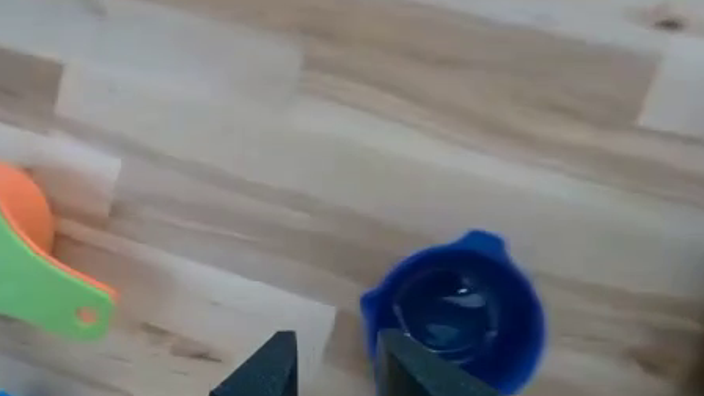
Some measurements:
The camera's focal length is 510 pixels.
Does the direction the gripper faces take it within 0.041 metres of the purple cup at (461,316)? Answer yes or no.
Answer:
No.
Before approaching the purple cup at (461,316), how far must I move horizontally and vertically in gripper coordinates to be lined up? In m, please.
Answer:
Right 0.075 metres and down 0.061 metres.
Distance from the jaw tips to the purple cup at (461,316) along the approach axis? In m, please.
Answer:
0.138 metres.
